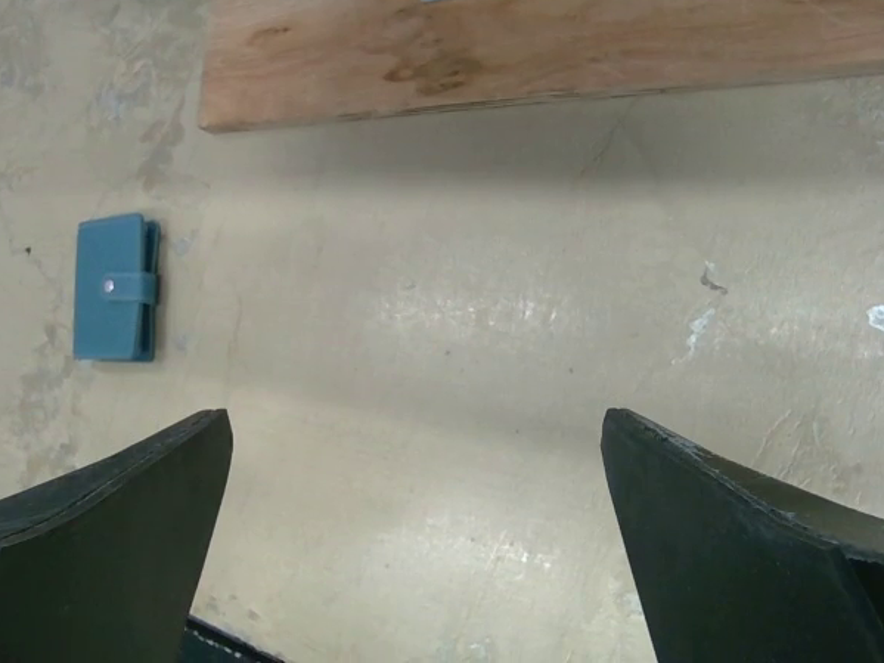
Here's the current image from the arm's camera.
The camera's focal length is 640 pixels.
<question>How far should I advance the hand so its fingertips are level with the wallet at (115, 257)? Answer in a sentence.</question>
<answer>Only counting the approach direction, the wallet at (115, 257) is forward of the fingertip plane by 26.4 cm.</answer>
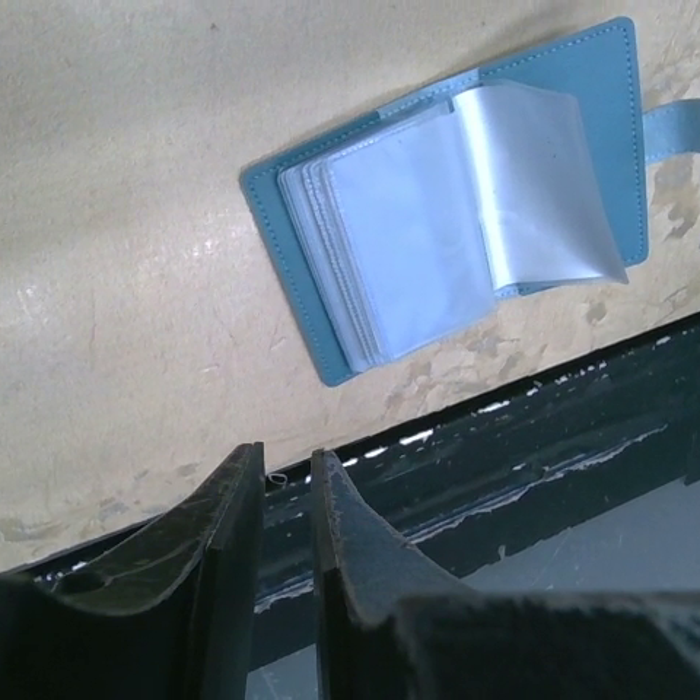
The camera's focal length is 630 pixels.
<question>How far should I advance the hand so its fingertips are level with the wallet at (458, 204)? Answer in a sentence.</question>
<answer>Only counting the approach direction, the wallet at (458, 204) is forward of the fingertip plane by 12.8 cm.</answer>
